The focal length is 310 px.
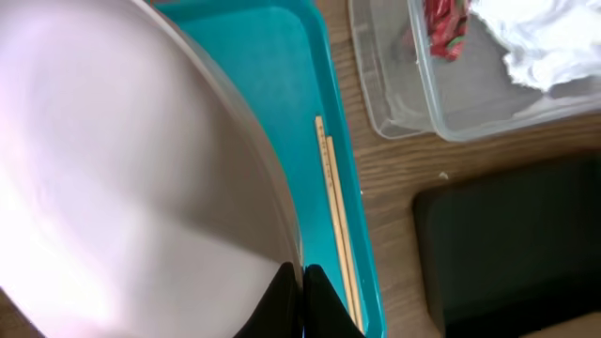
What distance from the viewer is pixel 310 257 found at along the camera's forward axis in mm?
330

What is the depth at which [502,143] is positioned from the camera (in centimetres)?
35.0

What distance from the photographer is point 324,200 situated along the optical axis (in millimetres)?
323

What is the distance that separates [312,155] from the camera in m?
0.315

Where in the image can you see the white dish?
(141, 169)

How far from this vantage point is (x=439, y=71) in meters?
0.325

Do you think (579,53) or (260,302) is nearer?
(260,302)

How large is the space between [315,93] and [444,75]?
0.473 ft

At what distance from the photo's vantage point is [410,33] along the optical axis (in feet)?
1.027

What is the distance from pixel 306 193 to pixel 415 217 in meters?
0.127

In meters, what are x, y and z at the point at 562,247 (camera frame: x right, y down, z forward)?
(0.327, 0.097, 0.378)

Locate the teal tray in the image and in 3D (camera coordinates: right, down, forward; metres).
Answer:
(282, 74), at (-0.019, -0.094, 0.301)

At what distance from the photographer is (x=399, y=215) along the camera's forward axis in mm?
342

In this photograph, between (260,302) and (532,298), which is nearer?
(260,302)

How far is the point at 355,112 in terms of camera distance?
0.317m

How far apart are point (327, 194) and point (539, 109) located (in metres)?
0.248

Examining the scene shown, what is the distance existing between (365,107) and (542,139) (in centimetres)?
22.3

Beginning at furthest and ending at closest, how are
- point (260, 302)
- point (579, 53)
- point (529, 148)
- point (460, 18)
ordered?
point (529, 148)
point (579, 53)
point (460, 18)
point (260, 302)

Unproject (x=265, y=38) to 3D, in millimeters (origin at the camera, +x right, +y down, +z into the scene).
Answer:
(-35, -127, 294)
